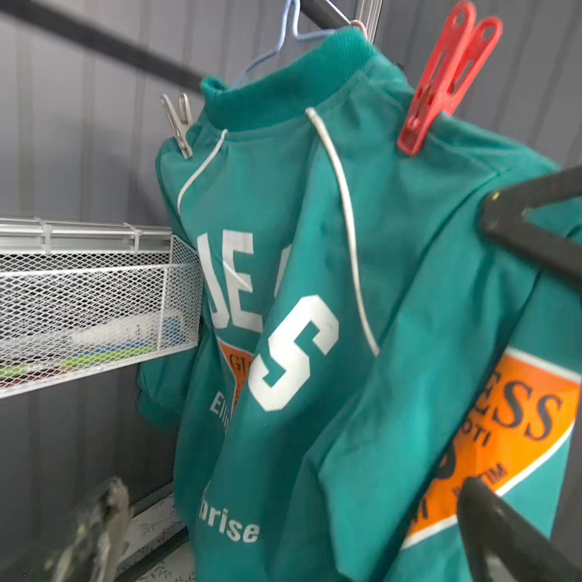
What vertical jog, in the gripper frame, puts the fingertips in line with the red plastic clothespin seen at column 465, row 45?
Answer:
up by 4.5 in
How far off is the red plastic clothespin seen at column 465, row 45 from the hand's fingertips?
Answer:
6.7 in
